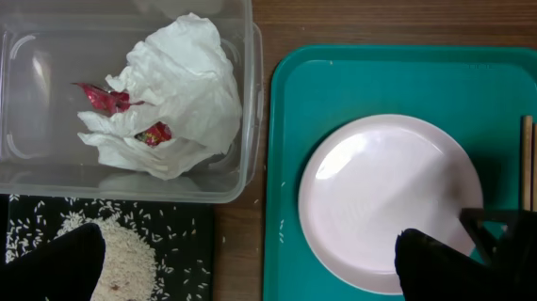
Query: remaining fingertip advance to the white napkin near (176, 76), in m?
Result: 0.246
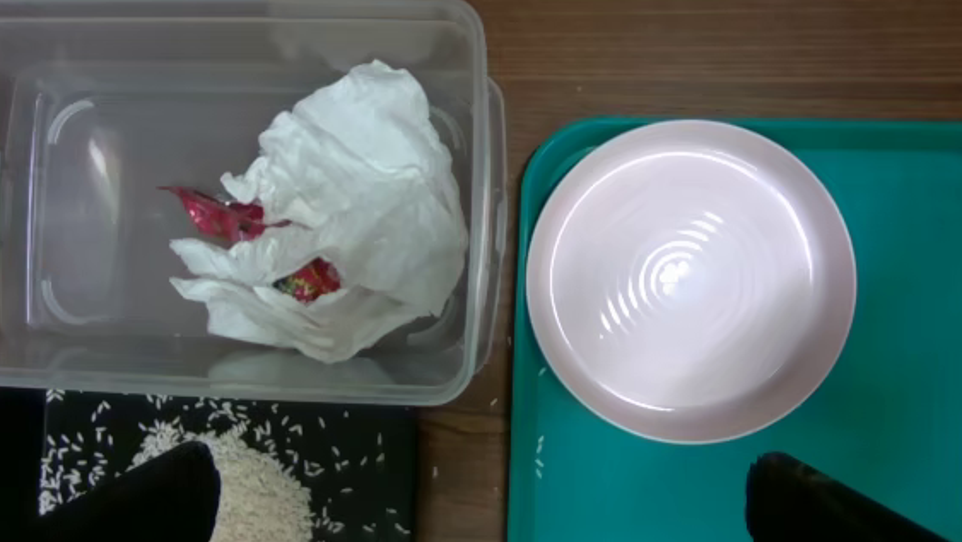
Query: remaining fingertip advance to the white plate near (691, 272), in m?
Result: 0.229
